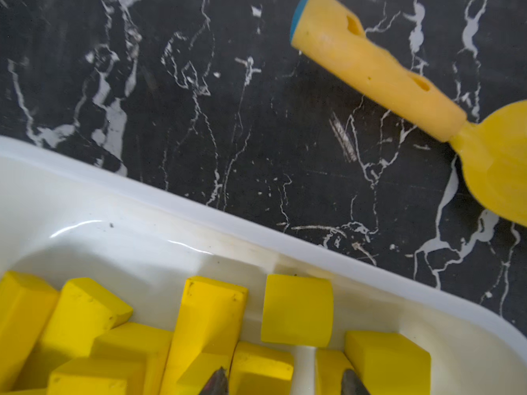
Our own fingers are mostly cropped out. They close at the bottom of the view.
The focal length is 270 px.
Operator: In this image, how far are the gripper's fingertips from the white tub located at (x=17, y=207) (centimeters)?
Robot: Approximately 11.9 cm.
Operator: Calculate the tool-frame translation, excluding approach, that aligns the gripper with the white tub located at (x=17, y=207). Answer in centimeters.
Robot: Move the gripper 10.4 cm left and 5.1 cm up.
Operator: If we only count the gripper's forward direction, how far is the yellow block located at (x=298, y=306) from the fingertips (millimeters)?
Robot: Around 28 mm forward.
